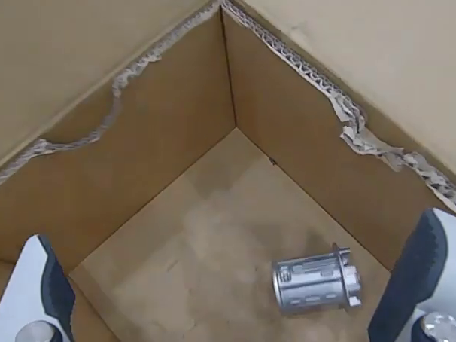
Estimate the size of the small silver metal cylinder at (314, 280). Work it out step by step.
Real span ≈ 6.9 cm
Edges: (273, 285), (359, 276)
Span in the image = √((359 − 273)² + (285 − 276)²) = 86 px
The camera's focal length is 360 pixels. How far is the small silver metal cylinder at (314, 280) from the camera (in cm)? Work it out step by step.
Depth = focal length × real span ÷ span in the image = 360 × 6.9 ÷ 86 = 28.9 cm
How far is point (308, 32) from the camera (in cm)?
20.2
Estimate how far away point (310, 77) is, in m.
0.207
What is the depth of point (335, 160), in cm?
25.0
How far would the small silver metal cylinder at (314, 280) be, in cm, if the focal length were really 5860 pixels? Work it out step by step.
Depth = focal length × real span ÷ span in the image = 5860 × 6.9 ÷ 86 = 470.2 cm
